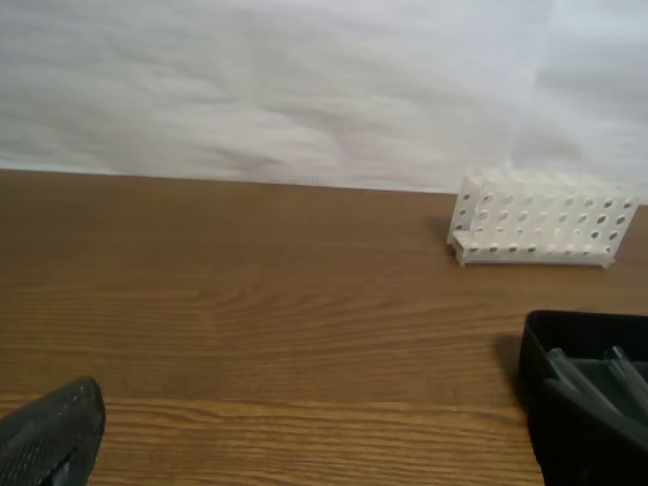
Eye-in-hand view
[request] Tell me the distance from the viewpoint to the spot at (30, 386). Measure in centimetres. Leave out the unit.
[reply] 29.6
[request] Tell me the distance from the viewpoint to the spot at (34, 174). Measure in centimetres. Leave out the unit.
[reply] 59.6
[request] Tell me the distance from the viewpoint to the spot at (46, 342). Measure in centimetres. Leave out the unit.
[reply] 33.2
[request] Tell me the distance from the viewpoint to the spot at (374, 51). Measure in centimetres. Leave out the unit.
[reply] 54.6
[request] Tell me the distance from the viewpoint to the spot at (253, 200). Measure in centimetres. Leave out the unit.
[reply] 57.6
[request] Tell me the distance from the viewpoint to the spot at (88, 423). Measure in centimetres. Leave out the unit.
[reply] 9.1
